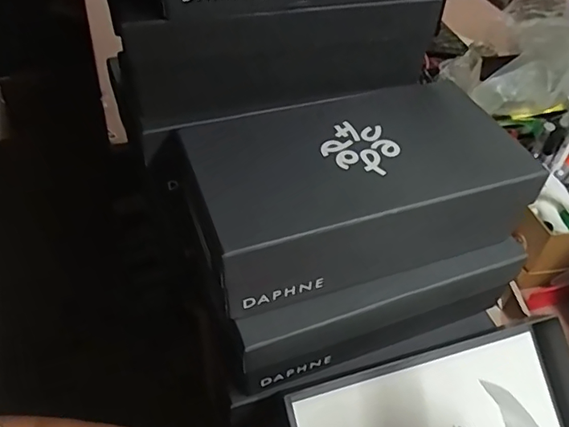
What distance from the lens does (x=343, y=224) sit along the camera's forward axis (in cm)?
40.6

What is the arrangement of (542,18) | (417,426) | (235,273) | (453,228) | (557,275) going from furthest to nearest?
(542,18)
(557,275)
(417,426)
(453,228)
(235,273)

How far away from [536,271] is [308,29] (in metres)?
0.454

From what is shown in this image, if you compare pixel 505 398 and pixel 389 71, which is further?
pixel 389 71

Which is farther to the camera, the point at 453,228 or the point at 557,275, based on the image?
the point at 557,275

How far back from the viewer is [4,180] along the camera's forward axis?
152.5 cm

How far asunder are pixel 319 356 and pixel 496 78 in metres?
0.599

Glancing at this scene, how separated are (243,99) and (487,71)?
1.902 ft

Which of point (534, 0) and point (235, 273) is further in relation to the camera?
point (534, 0)

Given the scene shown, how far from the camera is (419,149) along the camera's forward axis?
1.549 feet

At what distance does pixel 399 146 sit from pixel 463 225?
0.094 meters

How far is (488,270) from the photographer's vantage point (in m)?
0.505

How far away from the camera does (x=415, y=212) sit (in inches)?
16.94

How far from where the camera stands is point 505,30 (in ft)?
3.413

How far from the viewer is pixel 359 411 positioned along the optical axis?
518 mm

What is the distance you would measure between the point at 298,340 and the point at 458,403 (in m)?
0.207

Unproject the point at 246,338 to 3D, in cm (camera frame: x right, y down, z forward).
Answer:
(-3.5, 11.3, 46.6)

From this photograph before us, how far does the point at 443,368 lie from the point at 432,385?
21 millimetres

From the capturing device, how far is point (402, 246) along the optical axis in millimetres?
464

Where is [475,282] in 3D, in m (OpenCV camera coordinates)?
(0.187, 0.067, 0.504)

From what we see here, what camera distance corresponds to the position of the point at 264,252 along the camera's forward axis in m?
0.392

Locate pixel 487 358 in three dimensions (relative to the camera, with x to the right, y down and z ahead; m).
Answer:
(0.218, 0.156, 0.552)

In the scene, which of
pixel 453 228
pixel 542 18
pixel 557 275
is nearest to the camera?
pixel 453 228
